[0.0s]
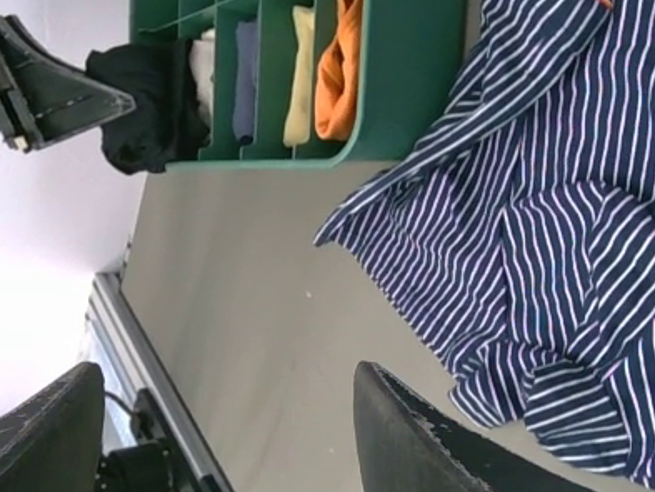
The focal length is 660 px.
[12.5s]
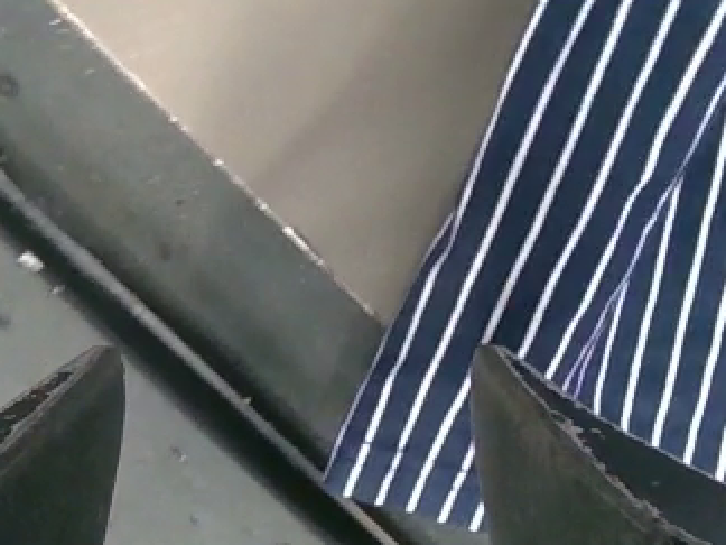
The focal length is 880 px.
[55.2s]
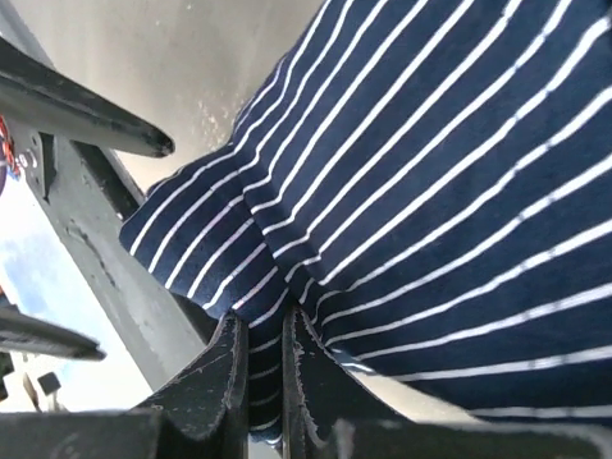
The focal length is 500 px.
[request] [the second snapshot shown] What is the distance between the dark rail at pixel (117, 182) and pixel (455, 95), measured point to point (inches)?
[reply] 2.8
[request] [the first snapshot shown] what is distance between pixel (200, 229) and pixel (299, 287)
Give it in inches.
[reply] 6.7
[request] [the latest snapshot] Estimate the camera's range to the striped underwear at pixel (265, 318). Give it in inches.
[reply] 4.9
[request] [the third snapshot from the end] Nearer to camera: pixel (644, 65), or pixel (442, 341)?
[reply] pixel (644, 65)
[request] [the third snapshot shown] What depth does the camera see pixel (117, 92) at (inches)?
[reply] 9.0
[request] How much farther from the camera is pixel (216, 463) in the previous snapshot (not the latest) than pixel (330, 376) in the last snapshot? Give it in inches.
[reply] 3.5
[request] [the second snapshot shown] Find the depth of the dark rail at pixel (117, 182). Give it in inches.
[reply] 7.0
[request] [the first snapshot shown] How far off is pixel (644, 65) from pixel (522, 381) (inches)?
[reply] 6.3
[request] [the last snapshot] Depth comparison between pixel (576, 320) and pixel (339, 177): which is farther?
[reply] pixel (339, 177)
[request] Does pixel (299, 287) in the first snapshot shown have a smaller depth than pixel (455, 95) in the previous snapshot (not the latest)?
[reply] No.
